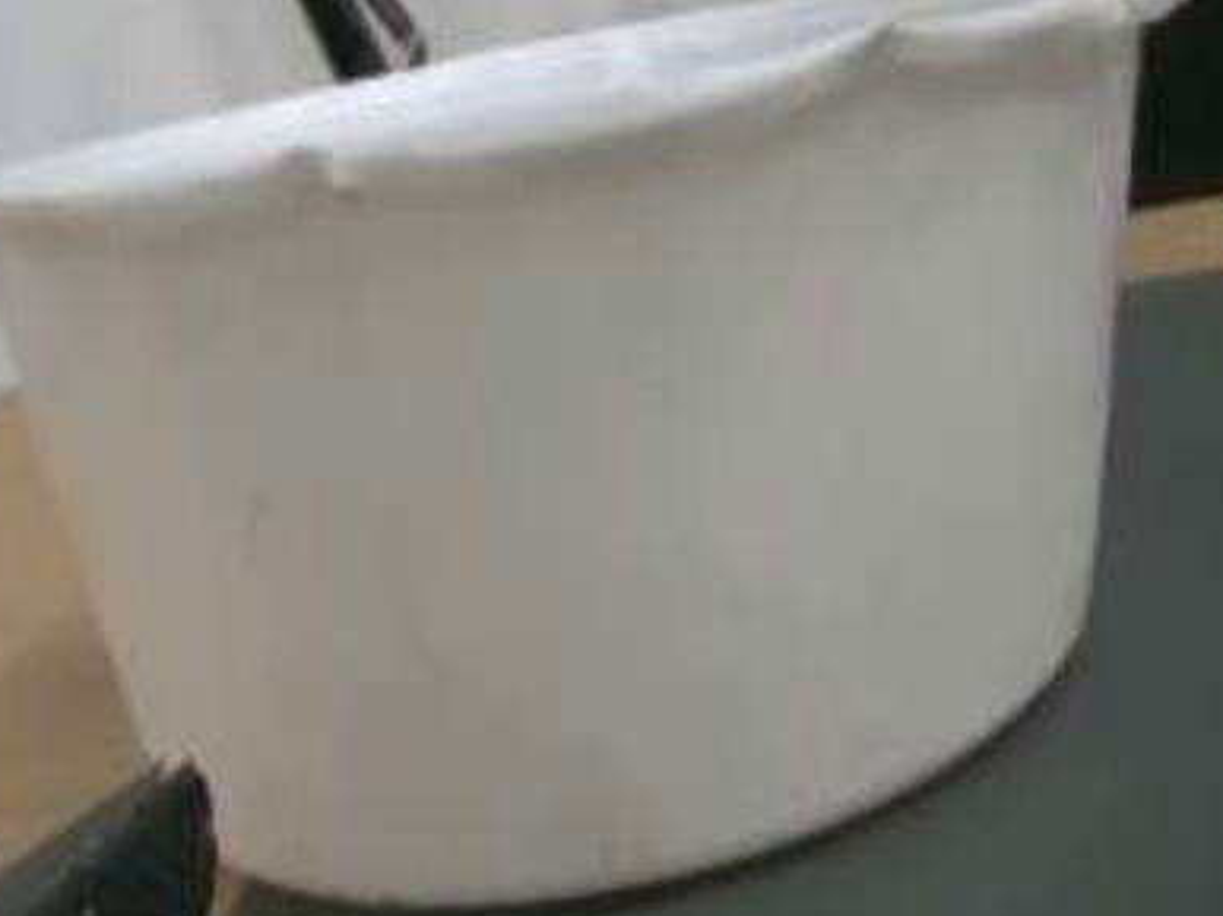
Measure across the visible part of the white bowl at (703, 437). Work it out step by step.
Real size ≈ 17.2 cm
Opposite edges: (85, 573), (1110, 348)
Size in the image = √((1110 - 85)² + (573 - 348)²) = 1049 px
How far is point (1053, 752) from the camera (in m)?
0.26
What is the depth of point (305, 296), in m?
0.21
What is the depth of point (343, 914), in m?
0.26
